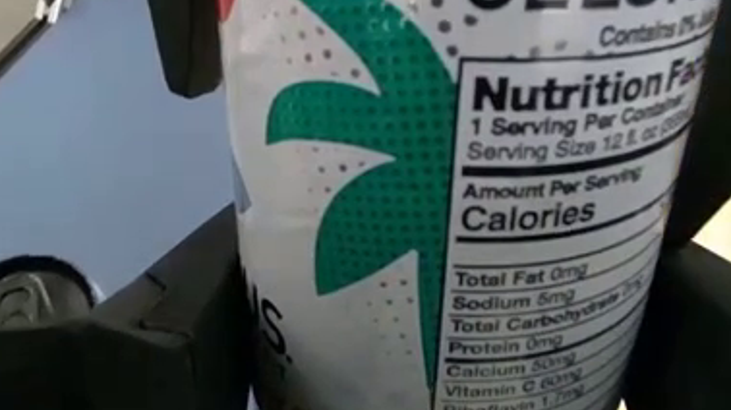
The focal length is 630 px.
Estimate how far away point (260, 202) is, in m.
0.072
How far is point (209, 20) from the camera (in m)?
0.095
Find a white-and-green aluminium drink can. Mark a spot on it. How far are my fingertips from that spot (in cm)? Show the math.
Where the fingertips would meet: pixel (440, 232), depth ~ 10.9 cm
White-and-green aluminium drink can: pixel (467, 161), depth ~ 6.0 cm
Forward = object depth - fingertip depth = 6.0 - 10.9 = -4.9 cm
Right of the fingertips ~ -0.2 cm
Down from the fingertips ~ -1.5 cm
Total distance = sqrt(forward**2 + right**2 + down**2) = sqrt((-4.9)**2 + (-0.2)**2 + (-1.5)**2) = 5.1 cm
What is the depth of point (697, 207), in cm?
8.3
